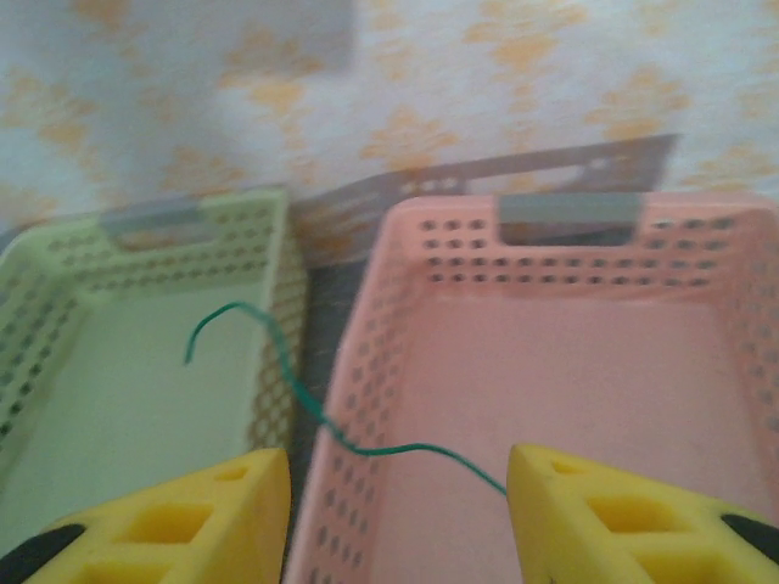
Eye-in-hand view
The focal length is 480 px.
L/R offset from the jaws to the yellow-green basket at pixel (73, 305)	26.0 cm left
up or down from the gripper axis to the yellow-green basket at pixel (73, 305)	Down
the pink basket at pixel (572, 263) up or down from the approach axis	Down
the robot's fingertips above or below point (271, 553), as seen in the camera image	Above
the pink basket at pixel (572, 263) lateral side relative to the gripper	Right
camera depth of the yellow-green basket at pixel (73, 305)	38.2 cm
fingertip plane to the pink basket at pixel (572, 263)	21.3 cm
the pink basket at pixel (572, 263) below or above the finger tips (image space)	Above
